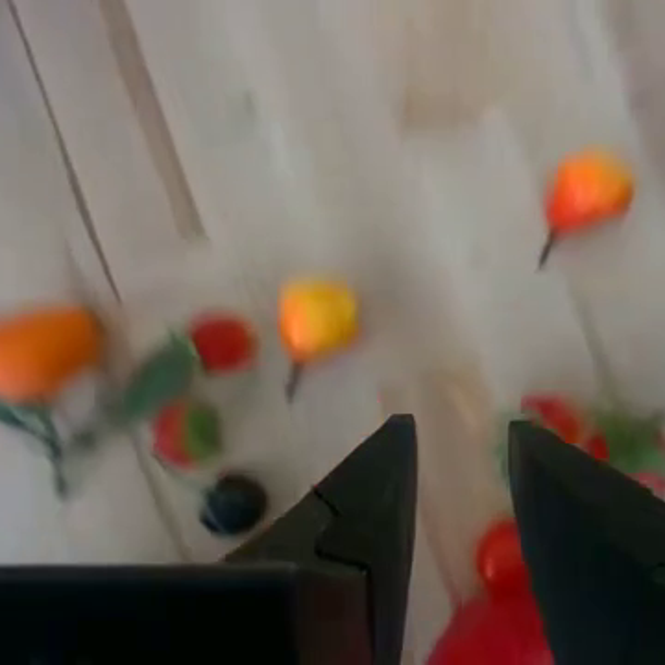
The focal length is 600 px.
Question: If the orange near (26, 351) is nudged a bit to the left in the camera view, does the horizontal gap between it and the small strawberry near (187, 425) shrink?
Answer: no

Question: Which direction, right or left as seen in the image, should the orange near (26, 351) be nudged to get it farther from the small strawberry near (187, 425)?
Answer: left

